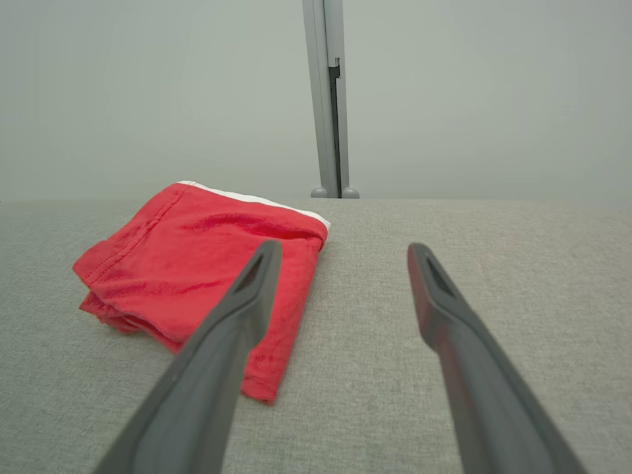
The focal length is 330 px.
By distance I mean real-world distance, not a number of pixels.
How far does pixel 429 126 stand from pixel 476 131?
0.089 m

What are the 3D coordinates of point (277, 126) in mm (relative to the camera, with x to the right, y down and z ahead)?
(-77, -225, 659)

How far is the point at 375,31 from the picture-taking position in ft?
1.740

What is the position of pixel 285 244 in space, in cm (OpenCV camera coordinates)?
(-2.4, 0.6, 25.8)

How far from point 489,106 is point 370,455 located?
59.2 cm

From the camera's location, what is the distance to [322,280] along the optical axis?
0.272m

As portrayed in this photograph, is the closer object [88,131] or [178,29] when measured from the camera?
[178,29]

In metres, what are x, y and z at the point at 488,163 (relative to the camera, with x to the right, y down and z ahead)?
(0.340, -0.145, 0.601)

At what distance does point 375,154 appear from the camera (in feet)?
2.121

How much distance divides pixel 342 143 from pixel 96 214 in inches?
16.94

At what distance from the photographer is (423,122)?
0.590 m

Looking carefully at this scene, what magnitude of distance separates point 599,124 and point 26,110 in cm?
119.8

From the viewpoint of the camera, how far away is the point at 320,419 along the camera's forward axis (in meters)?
0.180

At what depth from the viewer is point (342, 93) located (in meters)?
0.599

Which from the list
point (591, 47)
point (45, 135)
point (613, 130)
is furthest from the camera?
point (45, 135)

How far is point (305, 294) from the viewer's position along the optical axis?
0.235 m

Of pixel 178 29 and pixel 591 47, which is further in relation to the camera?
pixel 178 29

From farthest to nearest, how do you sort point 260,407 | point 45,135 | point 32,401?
point 45,135, point 32,401, point 260,407

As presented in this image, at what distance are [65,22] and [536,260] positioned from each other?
888mm

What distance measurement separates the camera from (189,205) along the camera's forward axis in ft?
0.945

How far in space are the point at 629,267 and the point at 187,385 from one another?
35.5 cm

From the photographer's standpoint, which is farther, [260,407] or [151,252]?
[151,252]

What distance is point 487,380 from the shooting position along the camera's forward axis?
0.203 ft
